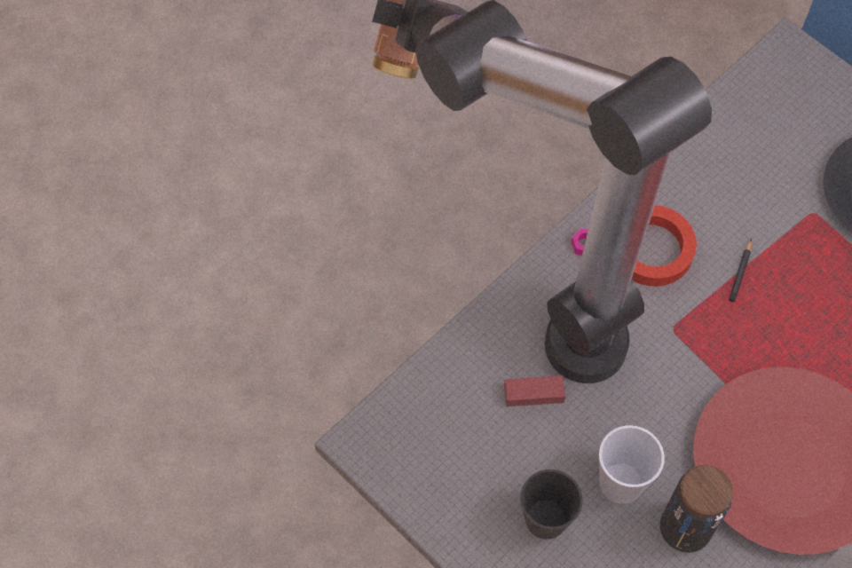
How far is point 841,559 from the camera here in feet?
8.60

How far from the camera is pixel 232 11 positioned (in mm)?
3168

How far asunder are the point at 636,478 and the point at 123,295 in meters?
1.38

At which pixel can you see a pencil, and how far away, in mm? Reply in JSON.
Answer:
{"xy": [740, 272], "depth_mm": 1909}

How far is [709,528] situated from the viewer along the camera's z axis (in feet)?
5.44

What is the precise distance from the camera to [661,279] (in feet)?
6.20

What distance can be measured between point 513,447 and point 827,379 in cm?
40.7

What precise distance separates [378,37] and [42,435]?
4.325ft

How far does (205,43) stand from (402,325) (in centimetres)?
80.0

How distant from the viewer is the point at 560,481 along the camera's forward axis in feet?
5.66

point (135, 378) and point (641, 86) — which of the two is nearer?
point (641, 86)

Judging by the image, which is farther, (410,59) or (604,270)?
(410,59)

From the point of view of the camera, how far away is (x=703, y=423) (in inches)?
70.74

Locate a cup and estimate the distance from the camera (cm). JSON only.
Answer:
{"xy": [550, 502], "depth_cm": 176.8}

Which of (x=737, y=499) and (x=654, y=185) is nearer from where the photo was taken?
(x=654, y=185)

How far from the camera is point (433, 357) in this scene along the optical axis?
186.0 centimetres

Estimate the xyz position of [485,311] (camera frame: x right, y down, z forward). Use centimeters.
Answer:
(7.7, 3.5, 189.0)

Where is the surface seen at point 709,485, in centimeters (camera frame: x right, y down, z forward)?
(32.0, 22.7, 163.1)

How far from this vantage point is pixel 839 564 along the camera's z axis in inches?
102.99
